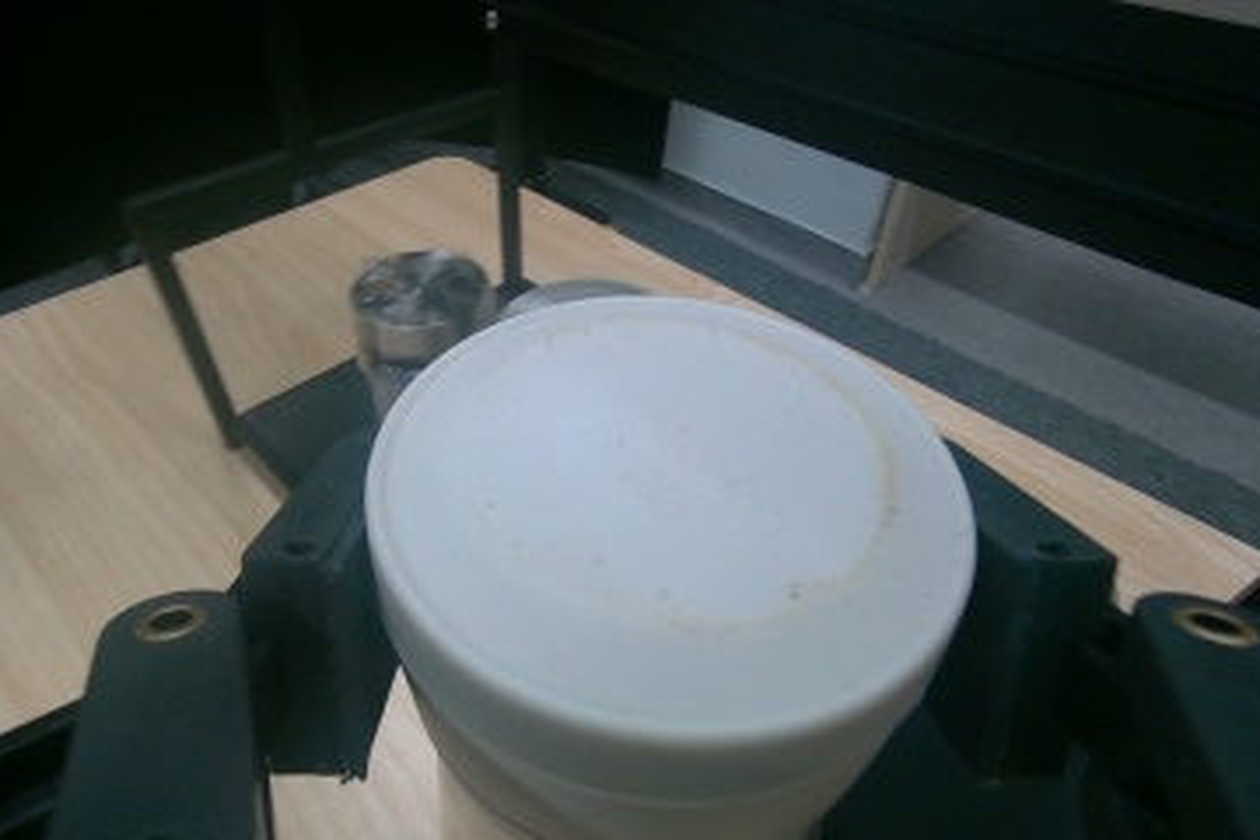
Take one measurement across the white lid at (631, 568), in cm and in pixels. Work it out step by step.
True span ≈ 5.4 cm
Edges: (376, 568), (974, 568)
Span in pixels = 974 - 376 = 598 px
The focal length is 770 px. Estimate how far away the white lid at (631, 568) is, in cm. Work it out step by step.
Distance from the camera = focal length · true span / span in pixels = 770 · 5.4 / 598 = 7.0 cm
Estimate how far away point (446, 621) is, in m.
0.064
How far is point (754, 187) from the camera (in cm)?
184.7
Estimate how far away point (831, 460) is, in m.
0.079
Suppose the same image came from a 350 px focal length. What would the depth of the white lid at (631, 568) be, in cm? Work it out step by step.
Distance from the camera = focal length · true span / span in pixels = 350 · 5.4 / 598 = 3.2 cm
